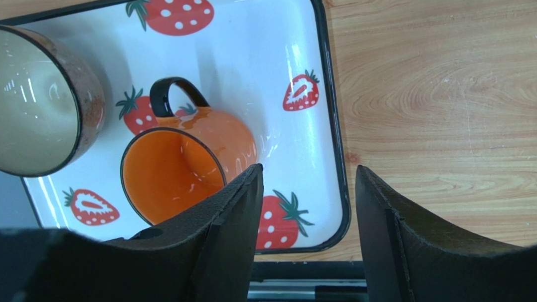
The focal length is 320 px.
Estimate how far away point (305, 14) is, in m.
0.275
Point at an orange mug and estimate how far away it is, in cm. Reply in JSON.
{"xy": [212, 141], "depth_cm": 24.2}
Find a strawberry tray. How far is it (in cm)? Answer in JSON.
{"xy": [328, 100], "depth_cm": 29.3}
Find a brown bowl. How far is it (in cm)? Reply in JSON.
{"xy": [32, 115], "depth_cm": 31.7}
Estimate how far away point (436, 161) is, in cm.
30.2
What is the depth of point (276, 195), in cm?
33.1
